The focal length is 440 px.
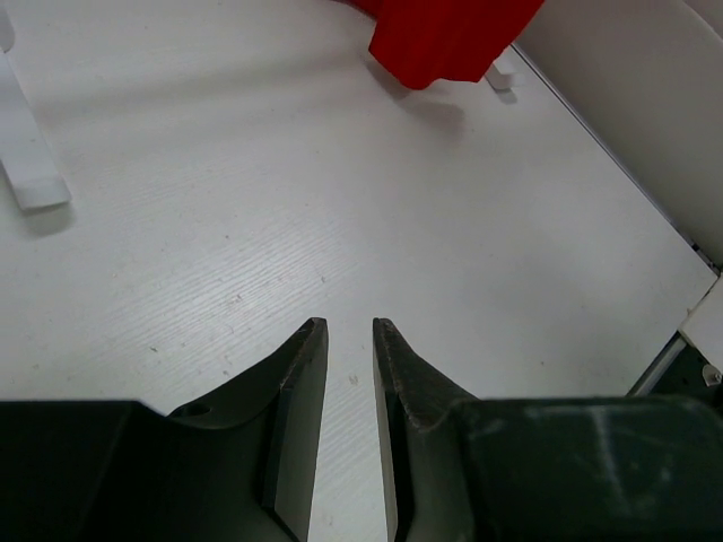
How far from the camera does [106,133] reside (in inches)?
13.78

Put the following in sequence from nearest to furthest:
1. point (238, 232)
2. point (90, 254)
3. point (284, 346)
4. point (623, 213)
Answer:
point (284, 346) → point (90, 254) → point (238, 232) → point (623, 213)

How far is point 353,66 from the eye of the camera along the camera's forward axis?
482mm

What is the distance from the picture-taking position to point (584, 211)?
20.02 inches

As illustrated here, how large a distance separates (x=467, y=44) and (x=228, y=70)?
9.07 inches

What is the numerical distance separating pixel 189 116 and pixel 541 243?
1.192 feet

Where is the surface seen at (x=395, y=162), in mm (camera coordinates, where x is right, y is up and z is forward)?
(31, 115, 442)

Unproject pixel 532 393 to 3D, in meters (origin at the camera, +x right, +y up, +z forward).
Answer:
(0.145, -0.100, 0.380)

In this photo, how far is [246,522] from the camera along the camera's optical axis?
0.208 ft

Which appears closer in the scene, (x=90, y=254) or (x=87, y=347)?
(x=87, y=347)

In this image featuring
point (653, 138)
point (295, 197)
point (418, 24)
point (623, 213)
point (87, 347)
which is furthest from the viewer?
point (653, 138)

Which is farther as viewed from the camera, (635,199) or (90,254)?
(635,199)

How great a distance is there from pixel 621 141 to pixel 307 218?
19.08 inches

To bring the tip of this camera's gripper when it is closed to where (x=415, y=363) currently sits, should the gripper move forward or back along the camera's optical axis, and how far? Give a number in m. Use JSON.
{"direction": "back", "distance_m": 0.049}

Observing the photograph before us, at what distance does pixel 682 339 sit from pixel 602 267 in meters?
0.11

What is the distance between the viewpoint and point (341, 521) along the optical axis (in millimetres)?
289

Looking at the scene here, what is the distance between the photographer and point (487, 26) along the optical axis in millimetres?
406

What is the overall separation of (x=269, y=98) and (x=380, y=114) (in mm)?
115

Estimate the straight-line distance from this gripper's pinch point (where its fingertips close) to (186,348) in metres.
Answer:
0.20

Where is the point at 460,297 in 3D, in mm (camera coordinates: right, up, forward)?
(86, -18, 397)

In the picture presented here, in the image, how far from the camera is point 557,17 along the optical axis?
604 mm

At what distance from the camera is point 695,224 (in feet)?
1.91

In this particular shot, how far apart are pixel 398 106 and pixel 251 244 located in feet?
0.79

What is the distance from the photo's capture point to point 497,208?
46.2 centimetres

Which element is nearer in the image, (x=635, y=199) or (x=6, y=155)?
(x=6, y=155)

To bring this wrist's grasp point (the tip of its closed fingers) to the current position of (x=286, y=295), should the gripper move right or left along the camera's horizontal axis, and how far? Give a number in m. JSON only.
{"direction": "left", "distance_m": 0.055}

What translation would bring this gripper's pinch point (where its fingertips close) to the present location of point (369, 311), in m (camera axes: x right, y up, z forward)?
(0.010, -0.011, 0.213)
